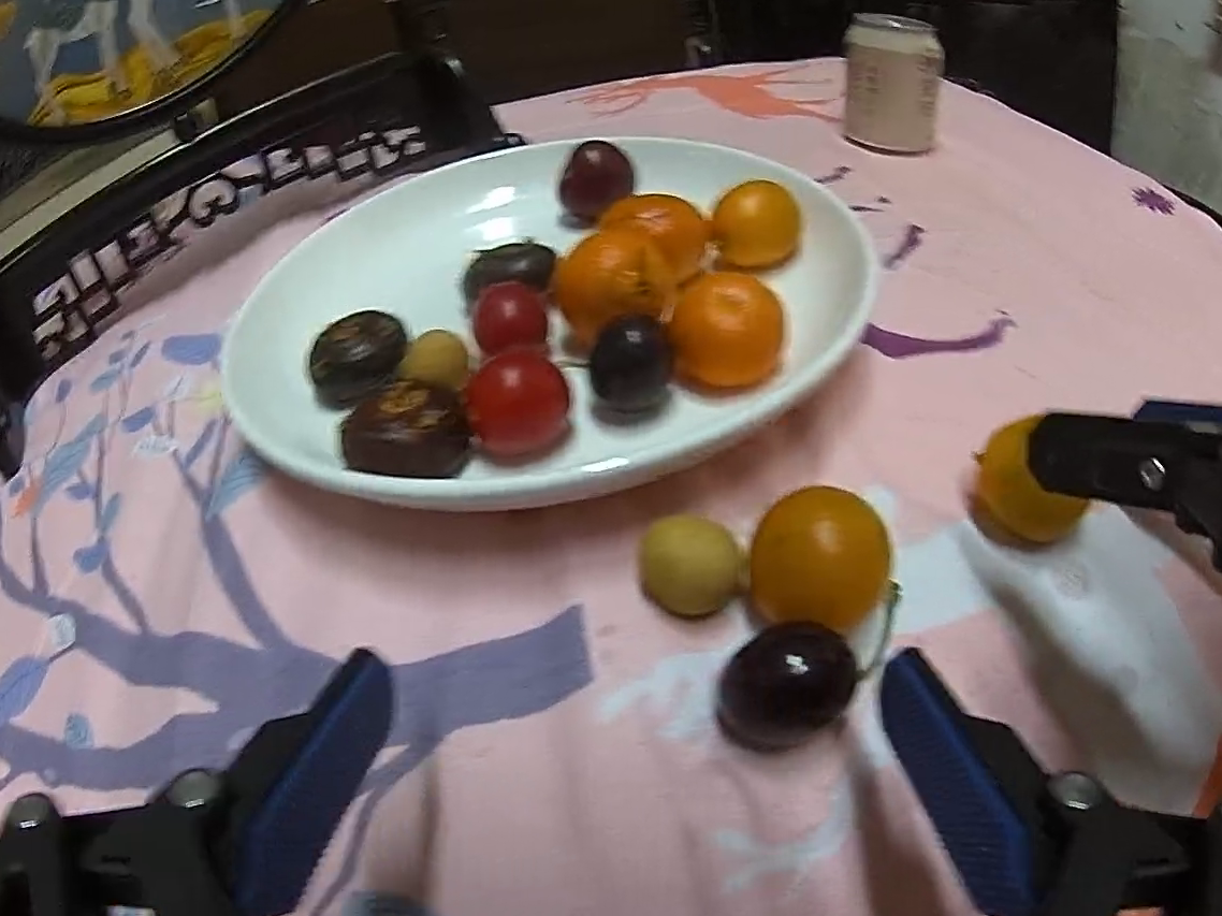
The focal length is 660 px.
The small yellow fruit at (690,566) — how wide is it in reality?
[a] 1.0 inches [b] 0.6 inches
[a] 1.0 inches
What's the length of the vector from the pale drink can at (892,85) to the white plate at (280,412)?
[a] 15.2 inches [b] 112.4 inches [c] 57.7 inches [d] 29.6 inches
[a] 15.2 inches
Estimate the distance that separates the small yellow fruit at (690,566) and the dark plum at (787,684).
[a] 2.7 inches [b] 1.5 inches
[b] 1.5 inches
